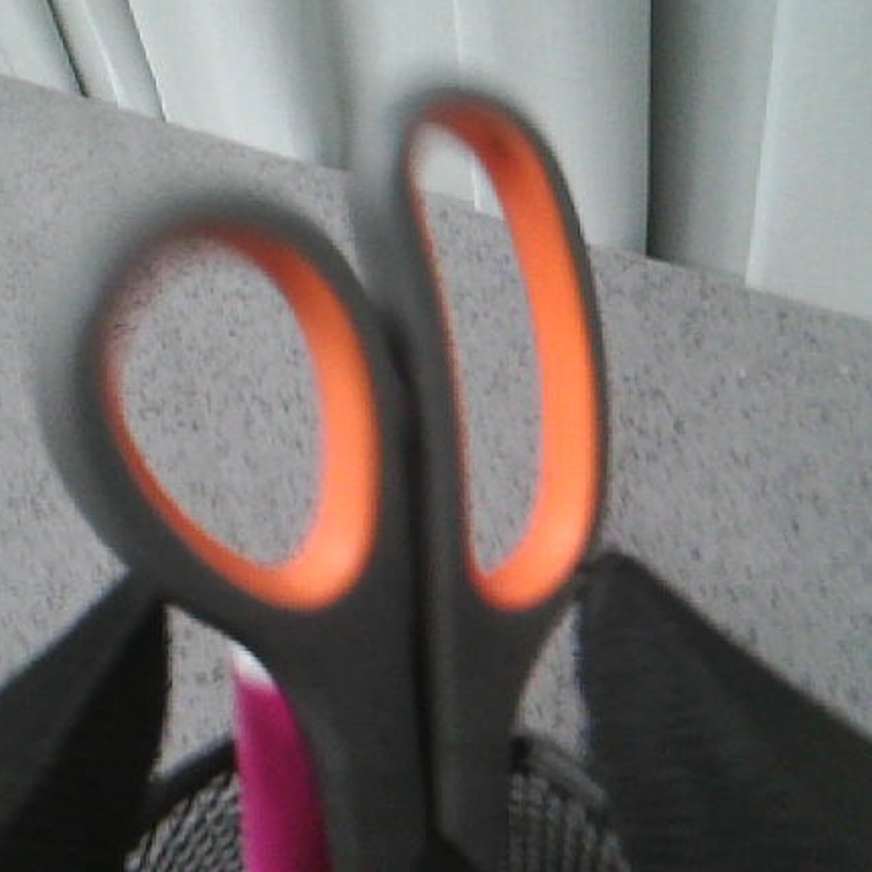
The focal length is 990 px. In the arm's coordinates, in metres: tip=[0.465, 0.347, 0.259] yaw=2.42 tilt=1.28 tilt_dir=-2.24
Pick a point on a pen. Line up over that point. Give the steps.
Pen: at (278, 773)
Where the gripper would land: (390, 633)
Error right in the picture ≈ -0.014 m
Error up in the picture ≈ -0.012 m
Picture right, in the arm's axes = (cos(yaw), sin(yaw)) = (cos(2.42), sin(2.42)) = (-0.751, 0.661)
Picture up, in the arm's axes = (-sin(yaw), cos(yaw)) = (-0.661, -0.751)
Move = error right × picture right + error up × picture up = -0.014 × (-0.751, 0.661) + (-0.012) × (-0.661, -0.751) = (0.018, 0.000) m
Target = tip + move = (0.465, 0.347) + (0.018, 0.000) = (0.483, 0.347) m
Distance to move = √(0.018² + 0.000²) = 0.018 m
Lined up before the move (within 0.02 m)? 0.018 < 0.02, so yes
